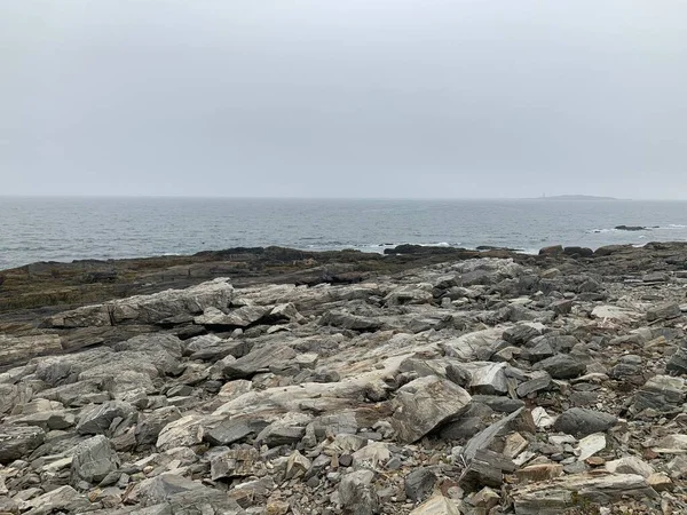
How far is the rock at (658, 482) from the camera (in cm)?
587.9
